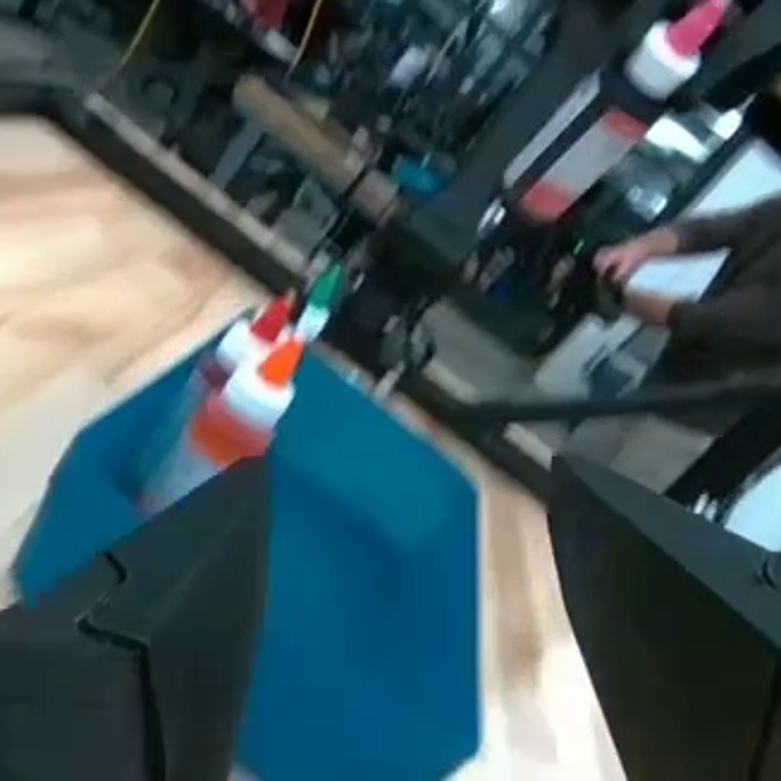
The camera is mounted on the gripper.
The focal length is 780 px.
[request] Under 0.1 meters from my fingertips to the bottle at column 615, row 101? True or false?
[reply] false
